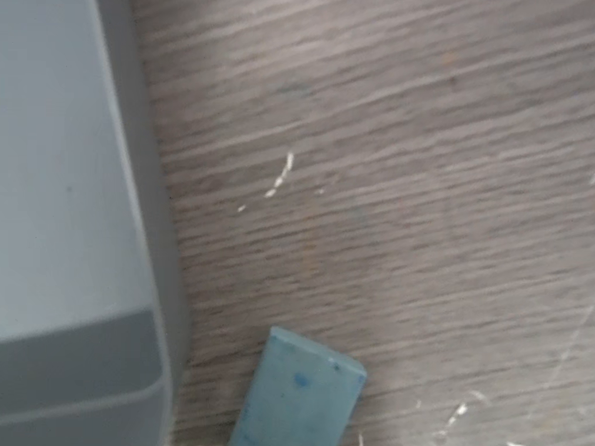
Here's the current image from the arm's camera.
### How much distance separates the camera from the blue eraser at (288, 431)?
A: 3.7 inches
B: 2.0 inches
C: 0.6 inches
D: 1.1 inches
A

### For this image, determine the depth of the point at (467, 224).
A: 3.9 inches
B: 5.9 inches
A

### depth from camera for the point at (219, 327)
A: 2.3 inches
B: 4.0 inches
B

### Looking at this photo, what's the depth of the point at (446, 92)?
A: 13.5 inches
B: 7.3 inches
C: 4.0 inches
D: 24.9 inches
C

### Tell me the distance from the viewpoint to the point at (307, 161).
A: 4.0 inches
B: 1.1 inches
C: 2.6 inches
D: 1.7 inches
A

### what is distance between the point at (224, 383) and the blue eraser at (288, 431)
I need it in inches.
0.8 inches

